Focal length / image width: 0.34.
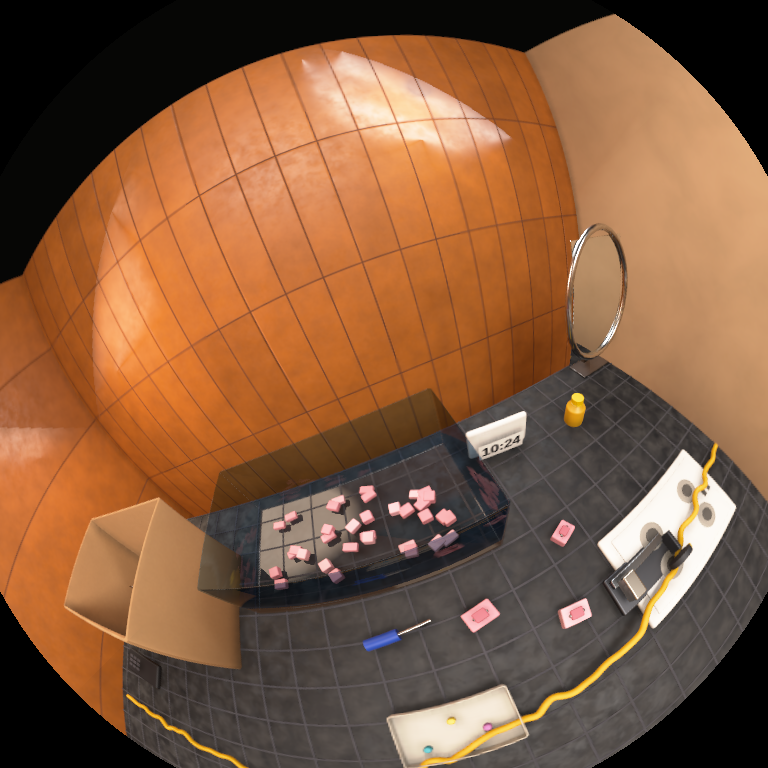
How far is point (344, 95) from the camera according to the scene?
62.0 cm

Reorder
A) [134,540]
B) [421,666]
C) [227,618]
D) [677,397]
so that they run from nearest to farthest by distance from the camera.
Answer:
[421,666], [227,618], [134,540], [677,397]

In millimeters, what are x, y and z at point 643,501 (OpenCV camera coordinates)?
(589, 267, 343)

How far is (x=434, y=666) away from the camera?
0.915 ft

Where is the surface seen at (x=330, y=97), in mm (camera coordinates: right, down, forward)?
(-226, -1209, 614)

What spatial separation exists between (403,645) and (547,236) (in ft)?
6.026

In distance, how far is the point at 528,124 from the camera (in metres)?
0.773

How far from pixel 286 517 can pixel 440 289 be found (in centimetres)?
114.3

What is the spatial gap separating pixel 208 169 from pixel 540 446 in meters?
1.570

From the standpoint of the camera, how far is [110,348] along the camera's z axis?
859mm

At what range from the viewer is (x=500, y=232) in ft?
3.610

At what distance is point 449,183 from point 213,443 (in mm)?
1866

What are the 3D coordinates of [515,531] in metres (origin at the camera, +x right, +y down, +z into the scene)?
(0.288, 0.323, 0.464)

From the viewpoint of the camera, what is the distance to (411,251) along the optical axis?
1.074 meters

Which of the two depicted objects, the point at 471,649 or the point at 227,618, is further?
the point at 227,618

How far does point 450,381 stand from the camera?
1488 mm

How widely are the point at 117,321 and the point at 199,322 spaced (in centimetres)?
53.6

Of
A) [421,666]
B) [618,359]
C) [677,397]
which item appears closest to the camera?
[421,666]

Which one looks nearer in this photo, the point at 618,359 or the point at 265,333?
the point at 265,333

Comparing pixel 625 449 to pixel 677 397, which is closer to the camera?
pixel 625 449

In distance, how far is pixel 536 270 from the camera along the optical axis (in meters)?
1.250

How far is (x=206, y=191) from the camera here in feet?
2.323

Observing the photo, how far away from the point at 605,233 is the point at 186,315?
7.489 ft
